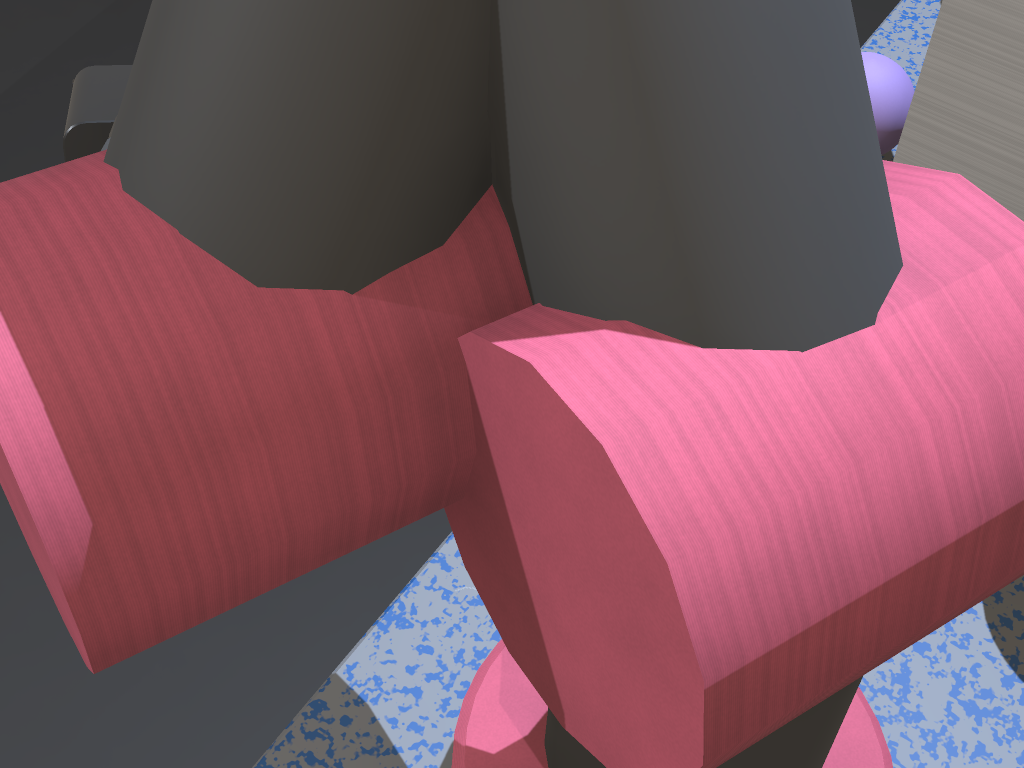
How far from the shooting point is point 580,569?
0.259m

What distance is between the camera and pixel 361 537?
288 millimetres

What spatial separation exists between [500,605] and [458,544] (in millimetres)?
20

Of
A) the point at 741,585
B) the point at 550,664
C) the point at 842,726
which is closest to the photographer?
the point at 741,585

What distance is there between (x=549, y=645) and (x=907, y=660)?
226 mm

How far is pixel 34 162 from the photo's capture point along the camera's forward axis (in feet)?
5.972

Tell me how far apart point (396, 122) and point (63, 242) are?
6.8 cm

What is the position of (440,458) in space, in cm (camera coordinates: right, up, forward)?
(-1.5, -1.6, 27.9)

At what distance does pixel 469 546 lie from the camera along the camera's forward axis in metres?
0.313

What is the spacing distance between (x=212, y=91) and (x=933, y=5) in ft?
2.123

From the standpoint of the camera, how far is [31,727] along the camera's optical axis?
123.0cm

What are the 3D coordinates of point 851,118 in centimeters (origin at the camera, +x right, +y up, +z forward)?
(6.5, 5.1, 24.8)

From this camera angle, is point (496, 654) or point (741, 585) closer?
point (741, 585)

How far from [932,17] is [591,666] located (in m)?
0.618

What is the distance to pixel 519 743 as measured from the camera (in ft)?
1.318

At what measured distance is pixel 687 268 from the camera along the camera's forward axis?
242mm

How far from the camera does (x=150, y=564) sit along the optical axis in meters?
0.250

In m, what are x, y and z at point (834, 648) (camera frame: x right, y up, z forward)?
(0.063, -0.051, 0.250)

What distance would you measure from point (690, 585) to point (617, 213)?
70mm

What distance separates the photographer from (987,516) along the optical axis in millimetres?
259

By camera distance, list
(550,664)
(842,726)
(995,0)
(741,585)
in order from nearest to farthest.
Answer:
(741,585)
(550,664)
(842,726)
(995,0)

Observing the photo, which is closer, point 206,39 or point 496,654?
point 206,39
